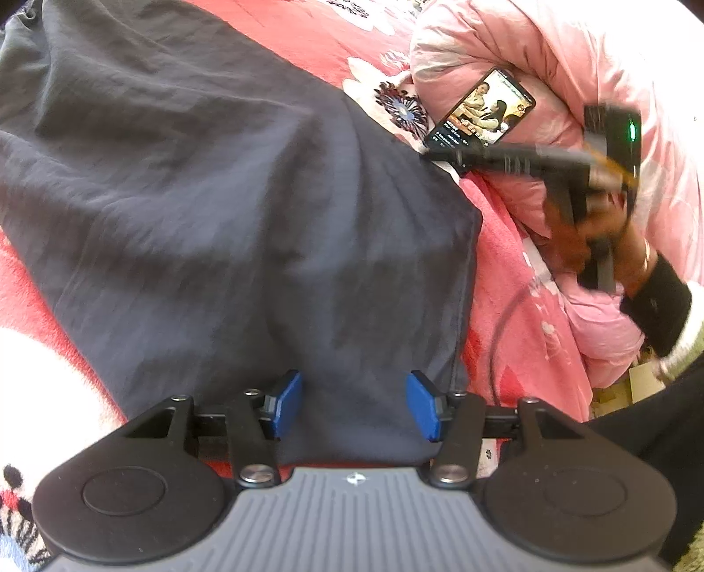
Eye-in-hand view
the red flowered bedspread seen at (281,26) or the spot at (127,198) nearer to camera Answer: the spot at (127,198)
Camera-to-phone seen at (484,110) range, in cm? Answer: 37.2 centimeters
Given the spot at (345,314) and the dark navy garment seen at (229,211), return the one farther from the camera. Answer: the spot at (345,314)
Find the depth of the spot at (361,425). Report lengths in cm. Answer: 18.6 centimeters
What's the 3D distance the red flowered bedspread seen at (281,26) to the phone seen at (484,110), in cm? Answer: 29.3 centimeters
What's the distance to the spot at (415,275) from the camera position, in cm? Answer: 24.8 centimeters
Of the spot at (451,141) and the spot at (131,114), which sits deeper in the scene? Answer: the spot at (451,141)
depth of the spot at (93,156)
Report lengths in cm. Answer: 12.5 centimeters
